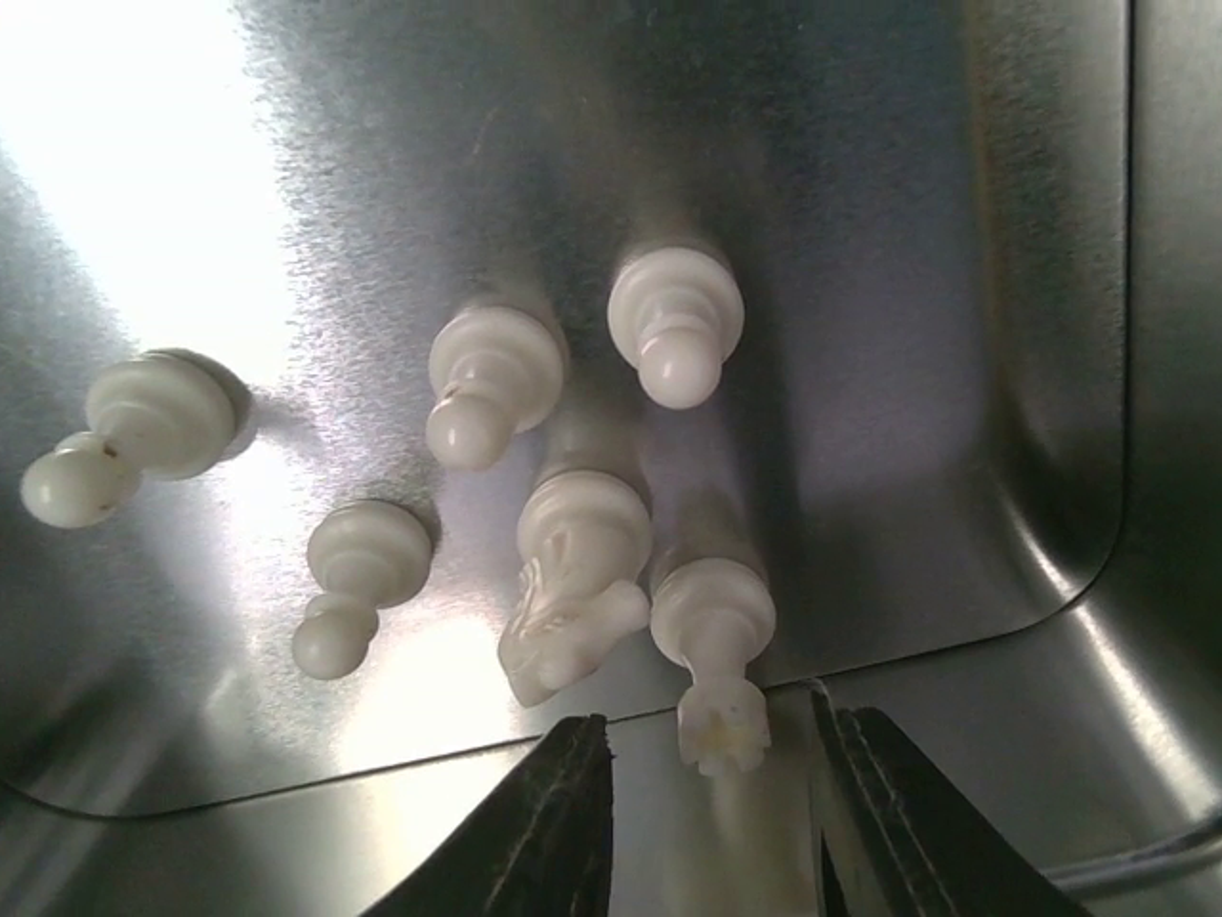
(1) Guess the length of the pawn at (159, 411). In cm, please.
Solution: Around 2.3 cm long.
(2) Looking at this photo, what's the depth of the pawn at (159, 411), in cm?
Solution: Roughly 9.6 cm.
